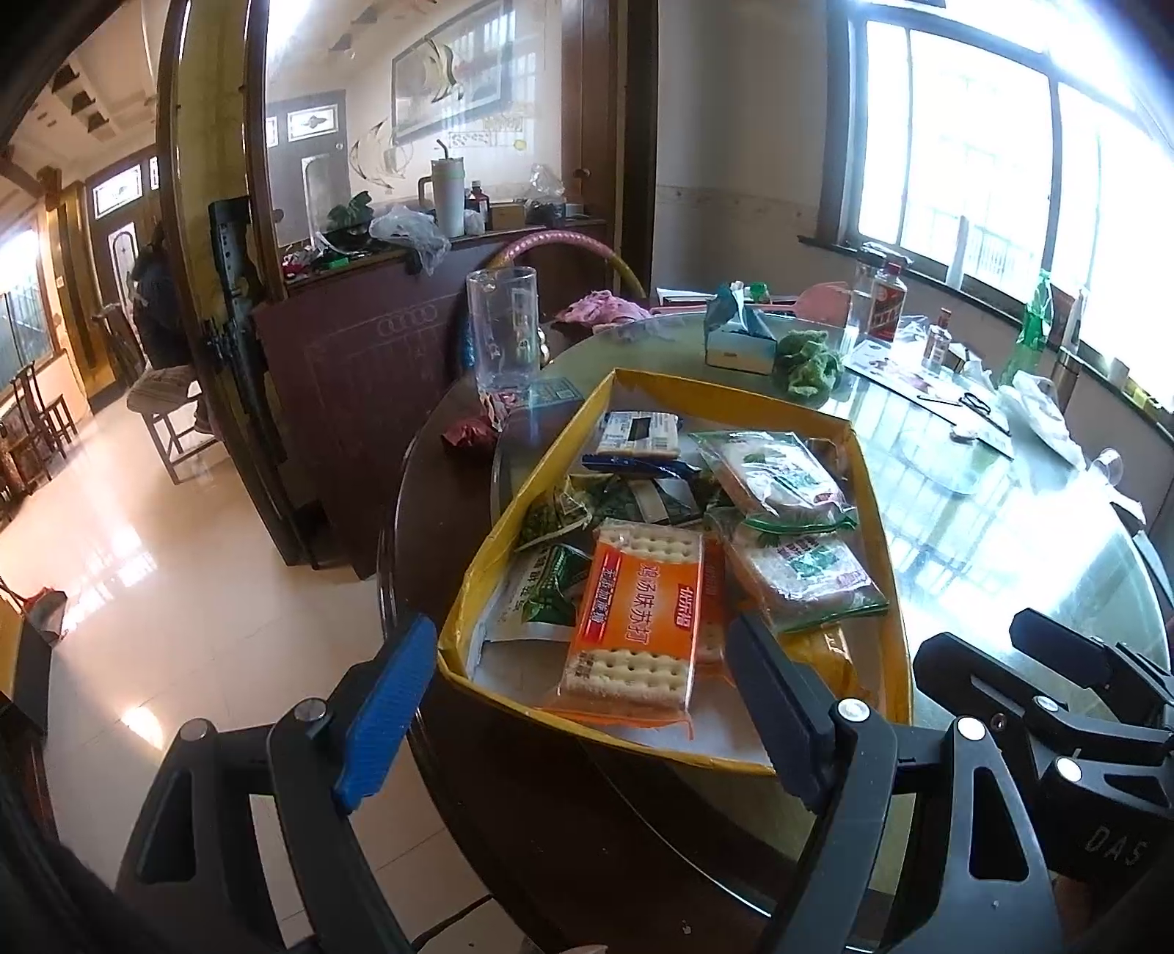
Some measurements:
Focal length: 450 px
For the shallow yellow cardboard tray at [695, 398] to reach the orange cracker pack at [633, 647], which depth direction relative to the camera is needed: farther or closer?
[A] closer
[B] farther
A
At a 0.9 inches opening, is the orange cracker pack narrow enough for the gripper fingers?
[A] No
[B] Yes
A
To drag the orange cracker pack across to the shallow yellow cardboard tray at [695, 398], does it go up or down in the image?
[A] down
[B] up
B
